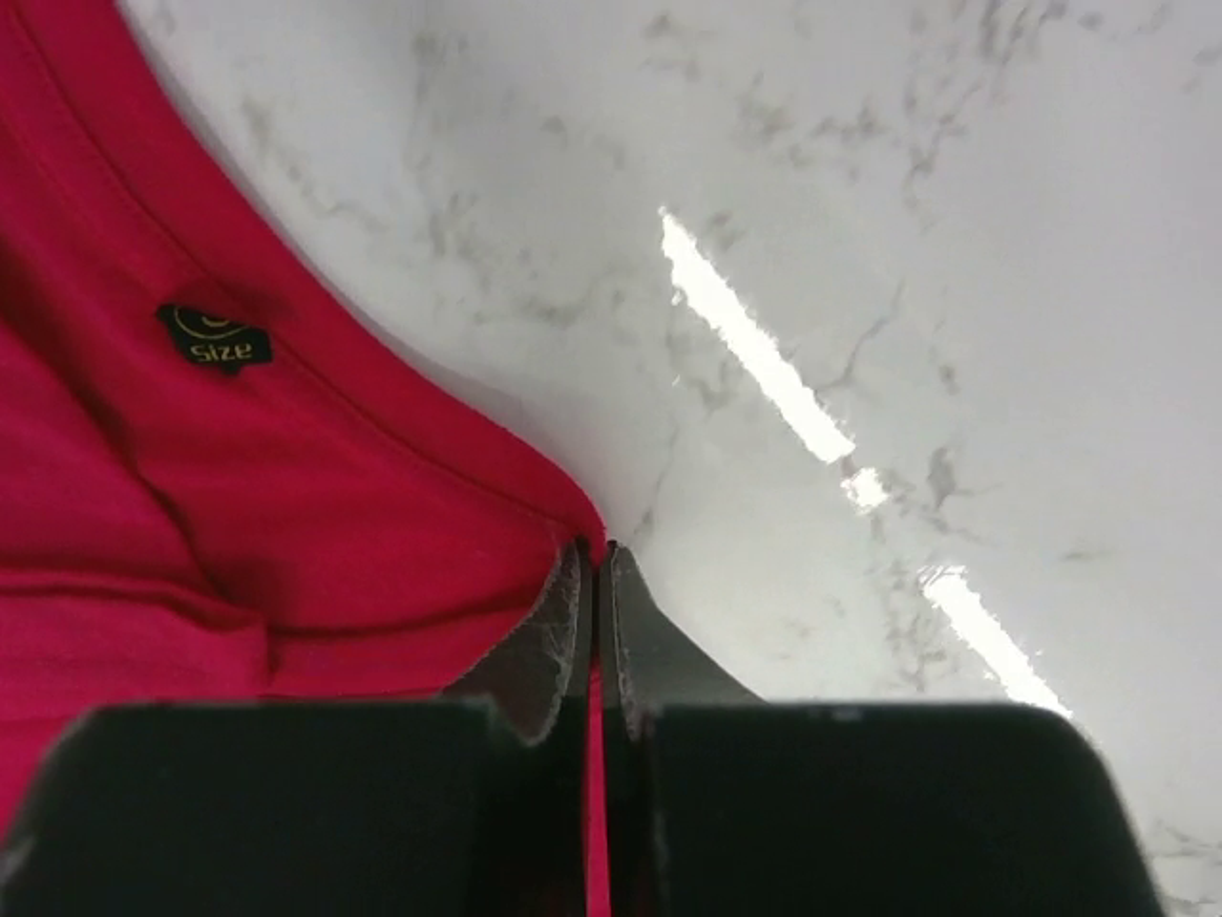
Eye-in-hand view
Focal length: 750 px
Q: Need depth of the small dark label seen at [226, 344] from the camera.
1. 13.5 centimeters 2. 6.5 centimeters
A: 1
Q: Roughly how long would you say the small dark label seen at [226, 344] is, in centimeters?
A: 1.8 centimeters.
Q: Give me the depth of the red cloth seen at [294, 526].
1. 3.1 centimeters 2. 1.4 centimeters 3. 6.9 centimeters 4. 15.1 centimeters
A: 4
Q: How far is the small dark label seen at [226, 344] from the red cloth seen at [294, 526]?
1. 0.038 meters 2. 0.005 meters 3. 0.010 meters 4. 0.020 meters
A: 1
